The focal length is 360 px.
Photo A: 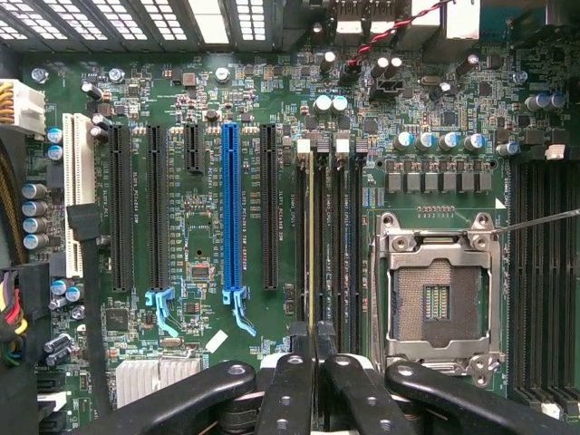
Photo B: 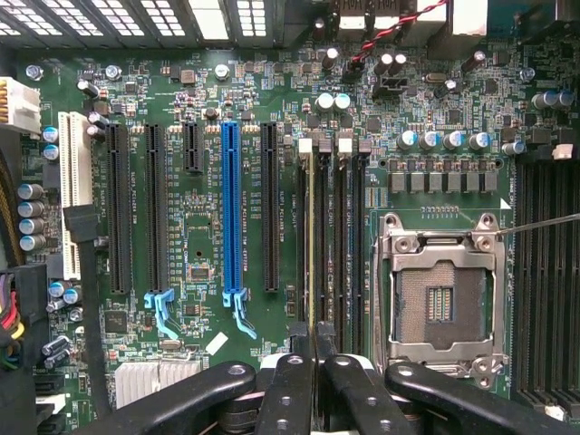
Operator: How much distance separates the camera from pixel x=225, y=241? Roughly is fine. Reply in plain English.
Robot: Maybe 0.19 metres.
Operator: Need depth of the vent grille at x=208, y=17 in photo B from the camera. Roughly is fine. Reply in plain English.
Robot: Roughly 0.16 metres from the viewpoint.
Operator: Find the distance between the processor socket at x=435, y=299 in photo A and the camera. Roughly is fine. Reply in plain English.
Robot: Approximately 0.20 metres.
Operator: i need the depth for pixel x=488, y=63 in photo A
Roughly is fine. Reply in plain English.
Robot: I'd estimate 0.20 metres.
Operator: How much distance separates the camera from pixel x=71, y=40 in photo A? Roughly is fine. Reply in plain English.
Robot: Approximately 0.18 metres.
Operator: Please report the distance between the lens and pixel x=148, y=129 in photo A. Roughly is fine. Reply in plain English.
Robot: 0.19 metres, roughly.
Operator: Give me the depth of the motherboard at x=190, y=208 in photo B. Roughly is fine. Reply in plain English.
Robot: That's 0.20 metres.
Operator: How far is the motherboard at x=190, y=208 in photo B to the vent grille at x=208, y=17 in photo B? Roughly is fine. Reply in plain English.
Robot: I'd say 0.09 metres.
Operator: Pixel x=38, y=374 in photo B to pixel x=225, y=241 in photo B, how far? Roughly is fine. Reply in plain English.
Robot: It comes to 0.13 metres.
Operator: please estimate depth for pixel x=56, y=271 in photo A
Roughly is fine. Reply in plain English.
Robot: 0.19 metres, roughly.
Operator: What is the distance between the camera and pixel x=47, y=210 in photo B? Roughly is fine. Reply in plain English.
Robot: 0.19 metres.
